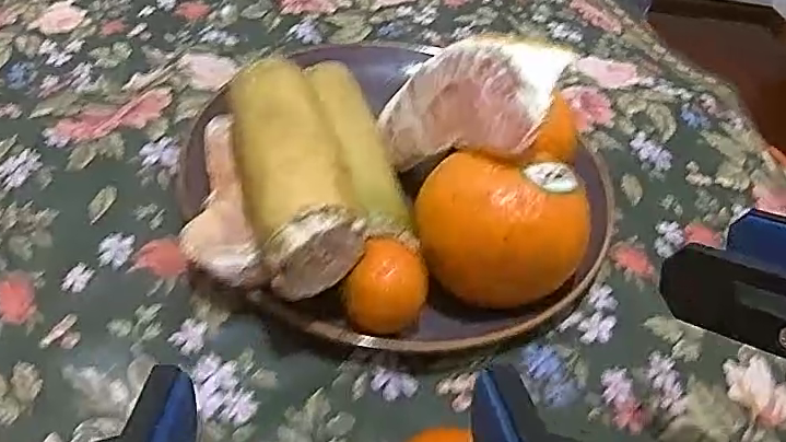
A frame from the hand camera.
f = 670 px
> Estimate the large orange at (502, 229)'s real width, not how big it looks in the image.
2.5 in.
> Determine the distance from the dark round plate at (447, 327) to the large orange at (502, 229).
1.8 in.
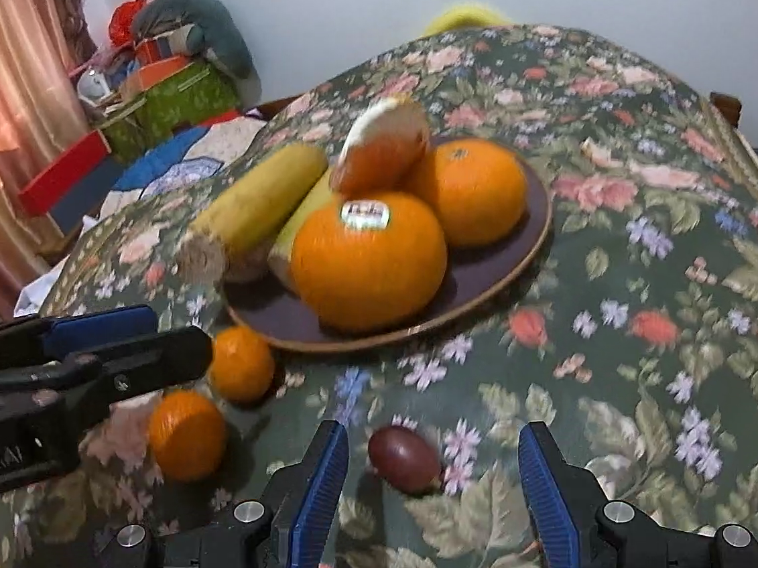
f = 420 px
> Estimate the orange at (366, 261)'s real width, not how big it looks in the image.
2.5 in.
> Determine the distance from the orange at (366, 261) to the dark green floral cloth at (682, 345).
5.5 in.
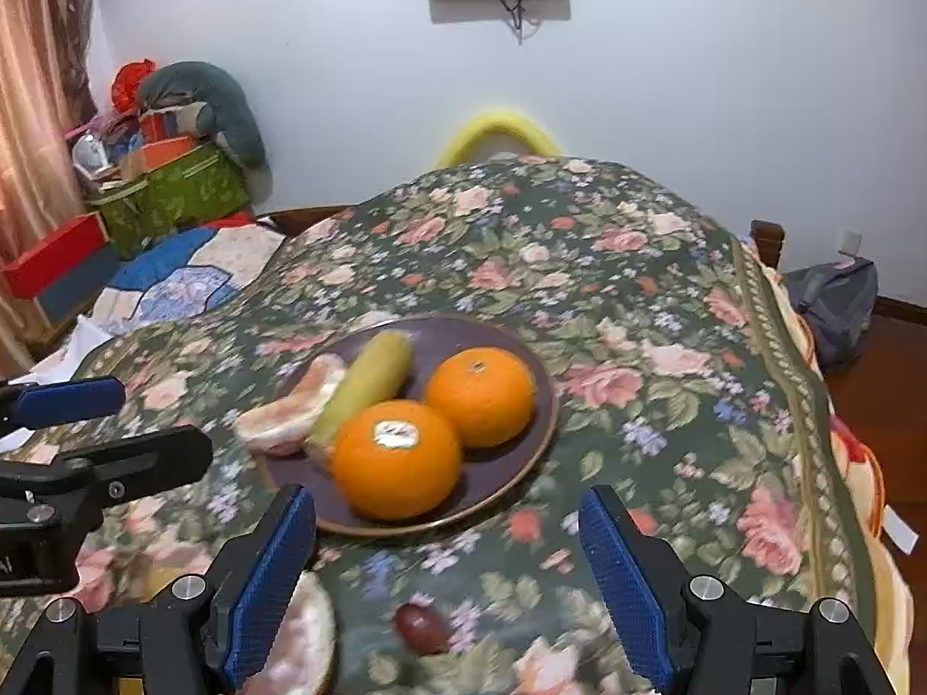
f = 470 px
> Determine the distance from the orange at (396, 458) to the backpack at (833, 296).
54.0 in.
